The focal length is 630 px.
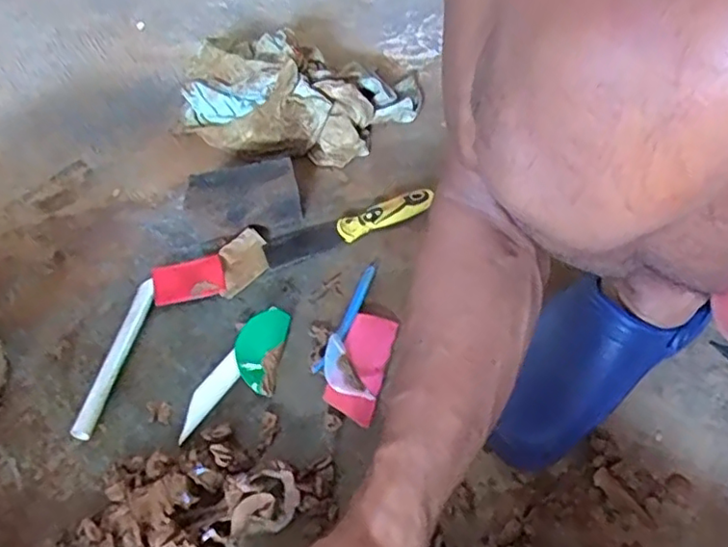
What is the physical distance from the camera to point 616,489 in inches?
19.27

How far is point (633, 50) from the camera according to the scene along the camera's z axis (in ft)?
0.527

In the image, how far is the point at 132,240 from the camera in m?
0.710

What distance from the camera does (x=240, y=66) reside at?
2.483 feet

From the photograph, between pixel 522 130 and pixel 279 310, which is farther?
pixel 279 310

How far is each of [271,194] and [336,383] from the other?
0.754ft

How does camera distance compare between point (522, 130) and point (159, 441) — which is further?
point (159, 441)

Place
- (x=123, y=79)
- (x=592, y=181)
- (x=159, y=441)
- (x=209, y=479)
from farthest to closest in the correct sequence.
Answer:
(x=123, y=79) → (x=159, y=441) → (x=209, y=479) → (x=592, y=181)

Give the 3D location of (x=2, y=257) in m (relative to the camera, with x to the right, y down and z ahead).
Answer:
(-0.407, -0.018, 0.705)

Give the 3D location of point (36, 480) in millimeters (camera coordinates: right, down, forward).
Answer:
(-280, 177, 536)

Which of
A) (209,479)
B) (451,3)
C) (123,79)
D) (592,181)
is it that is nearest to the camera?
(592,181)

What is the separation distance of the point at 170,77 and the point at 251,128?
213 millimetres

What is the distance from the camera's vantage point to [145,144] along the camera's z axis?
2.656 ft

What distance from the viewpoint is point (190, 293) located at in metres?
0.641

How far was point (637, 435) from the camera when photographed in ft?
1.723

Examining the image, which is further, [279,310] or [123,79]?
[123,79]

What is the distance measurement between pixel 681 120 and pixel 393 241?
514 mm

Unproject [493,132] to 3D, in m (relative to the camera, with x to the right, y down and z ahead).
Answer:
(0.042, -0.046, 0.204)

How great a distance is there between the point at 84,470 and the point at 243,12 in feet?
2.387

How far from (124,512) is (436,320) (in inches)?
12.50

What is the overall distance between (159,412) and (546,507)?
0.342m

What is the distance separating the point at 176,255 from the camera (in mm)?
682

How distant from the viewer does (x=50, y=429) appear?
0.565 meters
